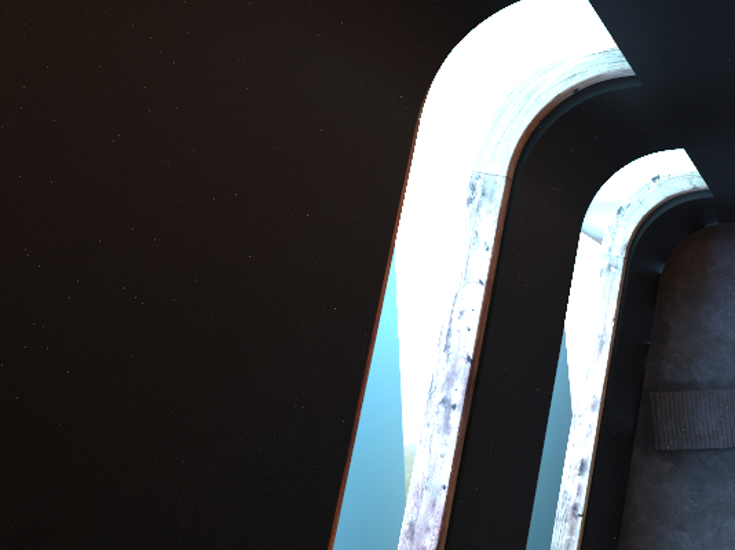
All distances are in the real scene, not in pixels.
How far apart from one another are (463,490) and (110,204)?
342cm

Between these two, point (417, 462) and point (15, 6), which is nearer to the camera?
point (15, 6)

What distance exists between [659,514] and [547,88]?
5452mm

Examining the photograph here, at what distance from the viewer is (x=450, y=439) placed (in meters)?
5.71

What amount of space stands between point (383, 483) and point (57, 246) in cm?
482

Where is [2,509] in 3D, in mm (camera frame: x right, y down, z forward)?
(-760, 475, 2672)

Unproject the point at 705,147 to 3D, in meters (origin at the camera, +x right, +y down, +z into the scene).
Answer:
(1.98, -0.74, 7.07)

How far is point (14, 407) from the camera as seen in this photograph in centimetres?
263

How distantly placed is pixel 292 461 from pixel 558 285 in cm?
326

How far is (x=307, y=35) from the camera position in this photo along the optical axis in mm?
3498

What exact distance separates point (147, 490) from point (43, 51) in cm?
125

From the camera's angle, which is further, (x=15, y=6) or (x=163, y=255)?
(x=163, y=255)

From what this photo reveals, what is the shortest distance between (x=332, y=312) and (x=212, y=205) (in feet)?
3.14

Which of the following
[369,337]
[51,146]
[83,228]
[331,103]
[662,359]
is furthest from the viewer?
[662,359]

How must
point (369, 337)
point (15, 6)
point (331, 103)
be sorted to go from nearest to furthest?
1. point (15, 6)
2. point (331, 103)
3. point (369, 337)

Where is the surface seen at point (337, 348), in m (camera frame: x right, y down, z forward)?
(-0.10, 0.24, 4.16)

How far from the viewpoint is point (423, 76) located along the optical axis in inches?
171

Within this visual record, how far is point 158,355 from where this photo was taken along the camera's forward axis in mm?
3117

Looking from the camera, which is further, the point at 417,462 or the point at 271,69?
the point at 417,462

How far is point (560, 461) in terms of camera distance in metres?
11.6

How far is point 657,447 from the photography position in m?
10.2

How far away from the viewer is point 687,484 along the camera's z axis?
10.1 meters

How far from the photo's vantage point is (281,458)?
3.92 metres
